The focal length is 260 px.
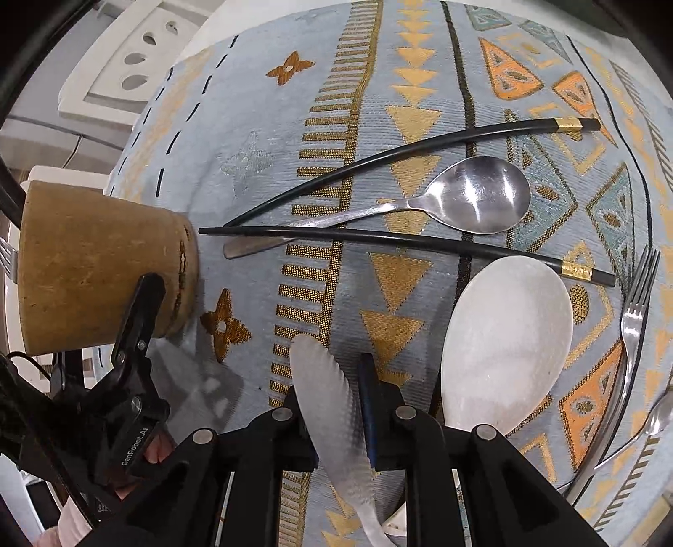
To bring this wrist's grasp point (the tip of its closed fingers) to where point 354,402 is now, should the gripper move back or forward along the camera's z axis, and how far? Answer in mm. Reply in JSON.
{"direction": "back", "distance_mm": 37}

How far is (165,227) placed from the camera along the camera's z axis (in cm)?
13.7

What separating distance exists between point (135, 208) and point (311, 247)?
0.391 feet

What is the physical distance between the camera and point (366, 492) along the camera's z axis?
0.08 m

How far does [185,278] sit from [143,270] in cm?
3.3

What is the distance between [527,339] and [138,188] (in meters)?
0.33

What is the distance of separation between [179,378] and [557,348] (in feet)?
0.80

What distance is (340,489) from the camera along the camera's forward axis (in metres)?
0.07

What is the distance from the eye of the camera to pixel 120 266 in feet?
0.33

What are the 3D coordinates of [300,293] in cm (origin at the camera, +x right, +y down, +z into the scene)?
(-2.0, -0.2, 13.3)

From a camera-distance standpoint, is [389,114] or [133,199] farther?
[133,199]

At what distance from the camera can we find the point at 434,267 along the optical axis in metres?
0.11

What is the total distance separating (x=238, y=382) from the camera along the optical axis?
148 mm

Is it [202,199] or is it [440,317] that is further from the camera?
[202,199]

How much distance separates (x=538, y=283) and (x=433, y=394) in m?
0.07

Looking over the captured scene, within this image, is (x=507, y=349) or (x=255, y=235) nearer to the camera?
(x=507, y=349)

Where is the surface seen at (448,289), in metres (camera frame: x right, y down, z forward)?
(0.050, -0.004, 0.110)

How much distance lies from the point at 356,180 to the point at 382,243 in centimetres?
3.6

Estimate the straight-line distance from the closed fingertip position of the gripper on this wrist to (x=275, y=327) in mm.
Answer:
42

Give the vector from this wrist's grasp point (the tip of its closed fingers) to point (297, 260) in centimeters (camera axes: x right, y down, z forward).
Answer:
(-2.3, -5.6, 0.4)

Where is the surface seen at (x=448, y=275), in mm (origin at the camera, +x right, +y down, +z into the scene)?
(50, -10, 110)

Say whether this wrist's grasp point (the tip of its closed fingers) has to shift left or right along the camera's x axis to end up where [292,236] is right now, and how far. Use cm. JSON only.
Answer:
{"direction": "left", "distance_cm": 2.5}

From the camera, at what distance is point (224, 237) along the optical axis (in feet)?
0.49

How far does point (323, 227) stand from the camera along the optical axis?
0.418 ft

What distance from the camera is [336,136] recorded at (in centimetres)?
12.4

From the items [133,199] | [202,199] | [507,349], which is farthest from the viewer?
[133,199]

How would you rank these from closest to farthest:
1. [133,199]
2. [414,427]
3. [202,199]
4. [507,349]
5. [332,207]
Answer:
1. [414,427]
2. [507,349]
3. [332,207]
4. [202,199]
5. [133,199]
